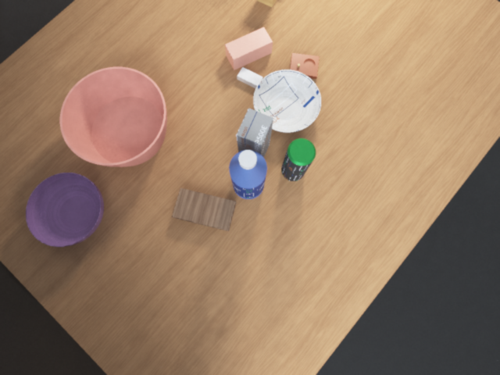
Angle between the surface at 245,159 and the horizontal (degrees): 0°
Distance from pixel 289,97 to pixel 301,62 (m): 0.090 m
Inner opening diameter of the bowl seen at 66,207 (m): 0.149 m
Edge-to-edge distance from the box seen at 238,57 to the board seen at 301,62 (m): 0.048 m
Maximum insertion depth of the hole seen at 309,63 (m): 0.004 m
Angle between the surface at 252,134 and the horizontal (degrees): 0°
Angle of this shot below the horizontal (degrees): 78°
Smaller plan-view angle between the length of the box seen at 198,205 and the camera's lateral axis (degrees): 14°
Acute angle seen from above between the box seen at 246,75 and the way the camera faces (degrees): 60°
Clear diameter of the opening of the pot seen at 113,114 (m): 0.207 m
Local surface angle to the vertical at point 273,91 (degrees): 57°
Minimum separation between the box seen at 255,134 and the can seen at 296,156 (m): 0.045 m
